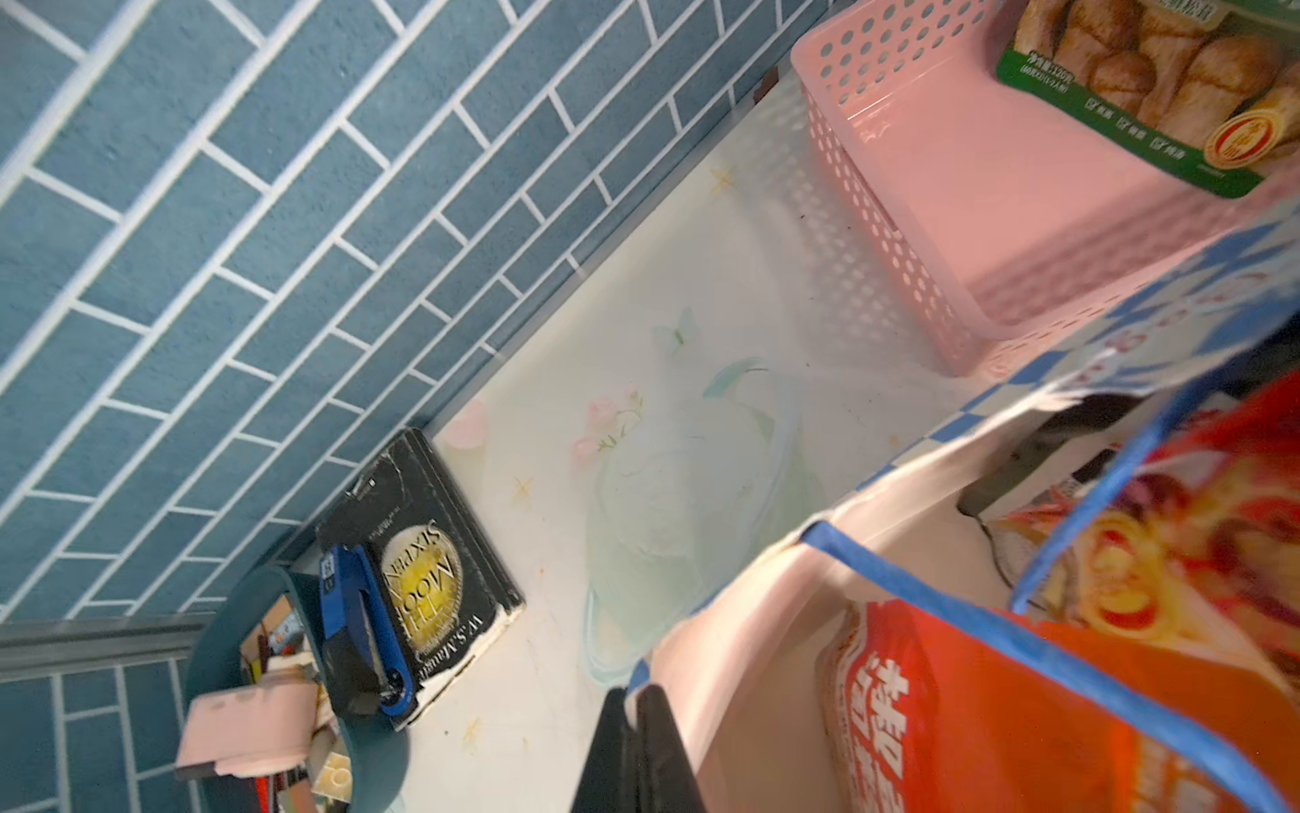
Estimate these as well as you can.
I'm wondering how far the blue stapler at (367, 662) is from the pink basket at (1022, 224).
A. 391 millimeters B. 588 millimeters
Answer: B
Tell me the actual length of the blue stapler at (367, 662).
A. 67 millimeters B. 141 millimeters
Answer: B
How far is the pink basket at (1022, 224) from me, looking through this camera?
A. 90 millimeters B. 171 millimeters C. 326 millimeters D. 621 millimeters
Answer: C
